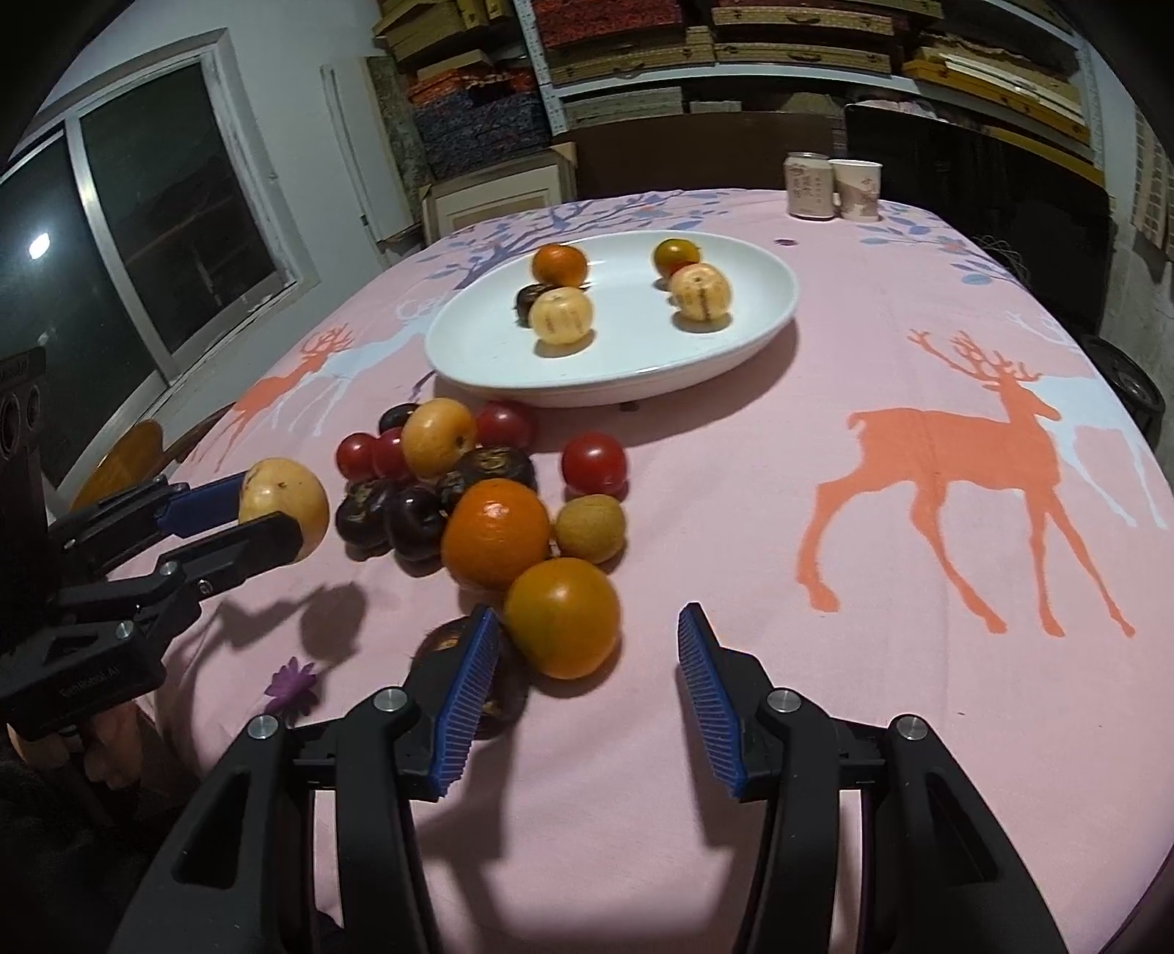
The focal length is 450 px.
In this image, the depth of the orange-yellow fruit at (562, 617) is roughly 131mm.
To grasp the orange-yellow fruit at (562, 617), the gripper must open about 36mm.
